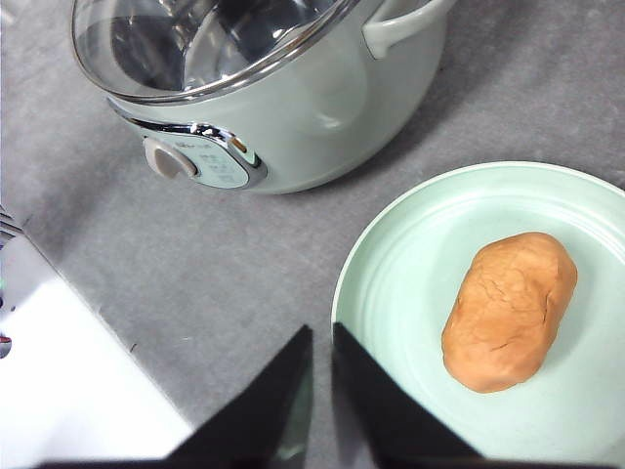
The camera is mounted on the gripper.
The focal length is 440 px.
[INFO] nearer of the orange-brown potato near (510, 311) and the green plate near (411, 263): The orange-brown potato
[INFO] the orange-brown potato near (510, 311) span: 88 mm
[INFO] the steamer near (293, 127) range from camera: 265 mm
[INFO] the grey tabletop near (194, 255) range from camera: 374 mm
